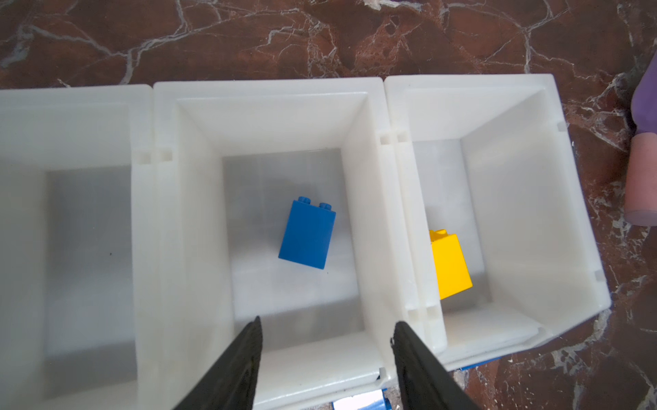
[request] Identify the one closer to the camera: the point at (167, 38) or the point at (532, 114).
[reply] point at (532, 114)
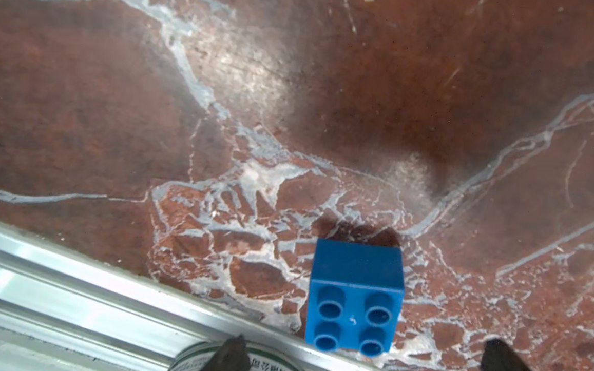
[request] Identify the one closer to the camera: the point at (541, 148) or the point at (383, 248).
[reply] point at (541, 148)
